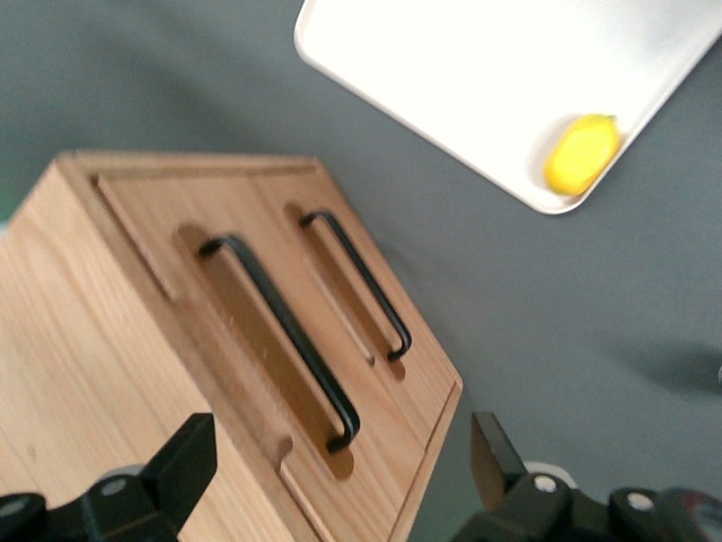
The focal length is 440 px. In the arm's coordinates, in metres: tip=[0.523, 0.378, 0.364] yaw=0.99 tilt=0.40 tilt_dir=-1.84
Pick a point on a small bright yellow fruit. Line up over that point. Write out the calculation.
Small bright yellow fruit: pixel (590, 141)
Where the gripper would land: (483, 238)
Error right in the picture ~ 0.099 m
Error up in the picture ~ 0.103 m
Picture right, in the arm's axes = (cos(yaw), sin(yaw)) = (cos(0.99), sin(0.99)) = (0.549, 0.836)
Picture up, in the arm's axes = (-sin(yaw), cos(yaw)) = (-0.836, 0.549)
Move = error right * picture right + error up * picture up = 0.099 * (0.549, 0.836) + 0.103 * (-0.836, 0.549) = (-0.032, 0.139) m
Goal = tip + move = (0.523, 0.378) + (-0.032, 0.139) = (0.491, 0.517) m
Length of the move = sqrt((-0.032)**2 + 0.139**2) = 0.143 m
Lined up to begin with (within 0.02 m)? 0.143 >= 0.02, so no
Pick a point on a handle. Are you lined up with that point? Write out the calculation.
Handle: pixel (307, 350)
Where the gripper would land: (483, 238)
Error right in the picture ~ -0.076 m
Error up in the picture ~ -0.031 m
Picture right, in the arm's axes = (cos(yaw), sin(yaw)) = (cos(0.99), sin(0.99)) = (0.549, 0.836)
Picture up, in the arm's axes = (-sin(yaw), cos(yaw)) = (-0.836, 0.549)
Move = error right * picture right + error up * picture up = -0.076 * (0.549, 0.836) + (-0.031) * (-0.836, 0.549) = (-0.016, -0.081) m
Goal = tip + move = (0.523, 0.378) + (-0.016, -0.081) = (0.507, 0.297) m
Length of the move = sqrt((-0.016)**2 + (-0.081)**2) = 0.083 m
Lined up (within 0.02 m)? 0.083 >= 0.02, so no
